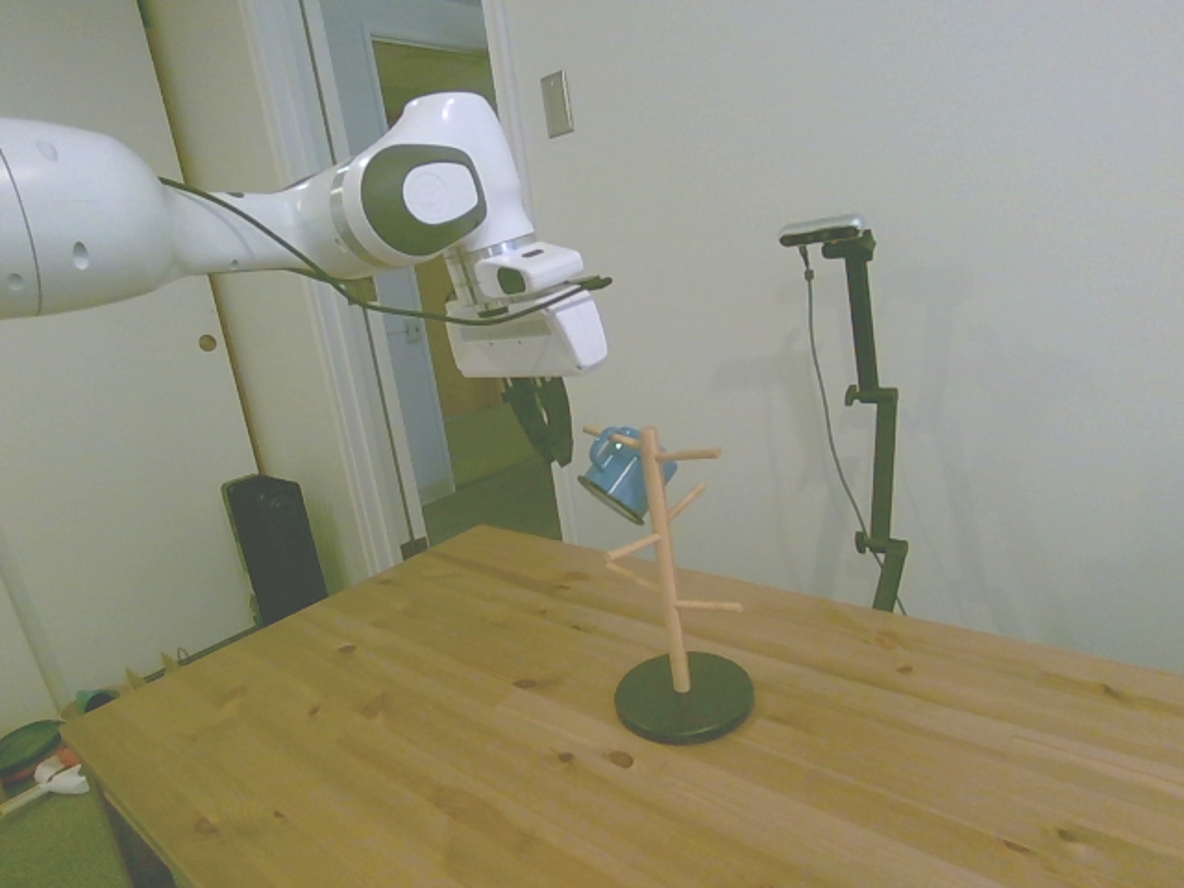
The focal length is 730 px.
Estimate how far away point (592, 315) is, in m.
0.634
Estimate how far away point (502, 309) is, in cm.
66.3
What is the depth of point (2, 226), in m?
0.378
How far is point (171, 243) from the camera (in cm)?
46.0
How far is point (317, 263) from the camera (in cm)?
63.1
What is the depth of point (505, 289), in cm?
63.0
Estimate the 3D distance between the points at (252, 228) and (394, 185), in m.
0.134
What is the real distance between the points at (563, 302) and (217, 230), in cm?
27.5
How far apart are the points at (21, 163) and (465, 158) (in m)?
0.297
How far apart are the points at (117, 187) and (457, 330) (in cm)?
35.2
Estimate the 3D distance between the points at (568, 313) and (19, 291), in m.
0.368
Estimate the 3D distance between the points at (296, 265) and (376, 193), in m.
0.130
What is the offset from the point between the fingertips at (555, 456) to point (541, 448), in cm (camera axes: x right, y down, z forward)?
-1.5, -0.8, -0.4
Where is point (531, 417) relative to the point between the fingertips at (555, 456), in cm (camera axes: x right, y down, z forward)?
-2.3, -3.9, -1.4
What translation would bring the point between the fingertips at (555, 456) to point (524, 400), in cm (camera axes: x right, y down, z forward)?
-3.0, -5.6, -2.0
